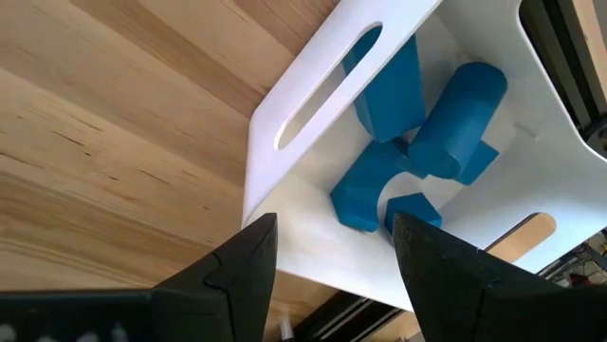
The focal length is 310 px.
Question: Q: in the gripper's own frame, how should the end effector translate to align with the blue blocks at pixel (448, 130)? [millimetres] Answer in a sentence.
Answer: It needs 61 millimeters right and 20 millimeters up.

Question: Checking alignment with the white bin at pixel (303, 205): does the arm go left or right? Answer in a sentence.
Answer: Pretty sure it's left.

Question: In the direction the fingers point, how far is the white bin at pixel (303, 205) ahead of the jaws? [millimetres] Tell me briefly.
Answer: 73 millimeters ahead.

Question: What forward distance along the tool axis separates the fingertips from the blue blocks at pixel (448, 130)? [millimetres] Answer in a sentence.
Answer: It's 61 millimeters.

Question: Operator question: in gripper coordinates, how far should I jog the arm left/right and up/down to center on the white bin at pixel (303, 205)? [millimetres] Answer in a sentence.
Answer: You'd move 14 millimeters left and 29 millimeters down.

